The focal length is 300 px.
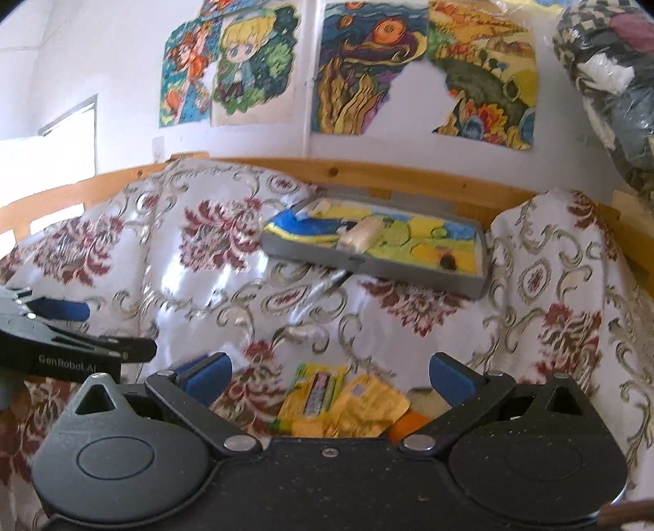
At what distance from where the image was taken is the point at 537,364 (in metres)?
0.250

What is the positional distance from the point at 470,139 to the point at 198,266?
2.005 feet

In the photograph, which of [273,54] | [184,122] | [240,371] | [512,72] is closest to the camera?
[240,371]

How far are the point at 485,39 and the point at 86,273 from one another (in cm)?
91.2

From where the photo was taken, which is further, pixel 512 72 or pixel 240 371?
pixel 512 72

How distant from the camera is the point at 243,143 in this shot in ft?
2.443

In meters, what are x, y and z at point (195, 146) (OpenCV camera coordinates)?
(-0.408, -0.404, 0.792)

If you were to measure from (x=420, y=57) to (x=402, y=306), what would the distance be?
22.41 inches

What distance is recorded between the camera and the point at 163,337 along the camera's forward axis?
326 mm

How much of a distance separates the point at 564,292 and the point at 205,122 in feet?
3.038

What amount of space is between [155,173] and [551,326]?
782mm

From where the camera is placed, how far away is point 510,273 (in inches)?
15.38

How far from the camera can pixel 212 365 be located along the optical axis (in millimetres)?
104

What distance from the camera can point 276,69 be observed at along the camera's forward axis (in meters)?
0.636

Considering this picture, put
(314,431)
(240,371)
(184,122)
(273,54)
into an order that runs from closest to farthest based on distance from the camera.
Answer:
(314,431)
(240,371)
(273,54)
(184,122)

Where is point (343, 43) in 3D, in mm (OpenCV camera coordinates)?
(28, -568, 567)

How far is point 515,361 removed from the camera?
0.292m

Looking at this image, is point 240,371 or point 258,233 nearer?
point 240,371

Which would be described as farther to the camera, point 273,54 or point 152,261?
point 273,54

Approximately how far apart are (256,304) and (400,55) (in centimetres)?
62.2

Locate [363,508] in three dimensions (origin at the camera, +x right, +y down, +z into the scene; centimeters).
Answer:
(0.5, 3.7, 3.9)

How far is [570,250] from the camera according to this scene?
325mm

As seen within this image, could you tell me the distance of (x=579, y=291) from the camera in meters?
0.277
